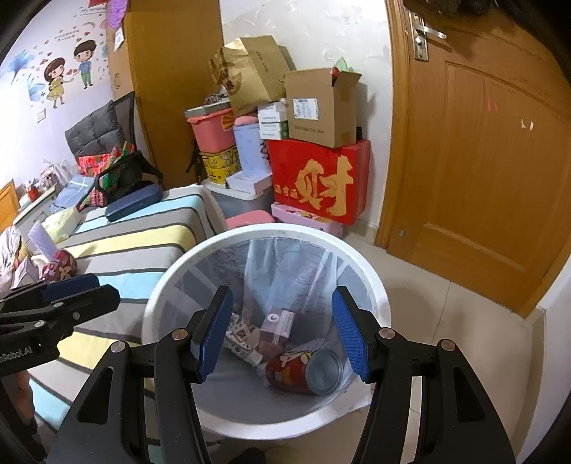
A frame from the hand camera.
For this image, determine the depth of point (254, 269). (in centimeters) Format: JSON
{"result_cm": 29.9}
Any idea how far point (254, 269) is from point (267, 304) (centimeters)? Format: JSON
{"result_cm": 6.0}
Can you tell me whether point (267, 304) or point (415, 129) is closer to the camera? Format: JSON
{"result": "point (267, 304)"}
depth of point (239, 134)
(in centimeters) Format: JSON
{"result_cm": 88.9}
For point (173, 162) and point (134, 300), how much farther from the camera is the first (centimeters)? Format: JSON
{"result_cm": 79.1}
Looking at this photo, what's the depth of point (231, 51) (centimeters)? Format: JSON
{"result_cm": 57.7}
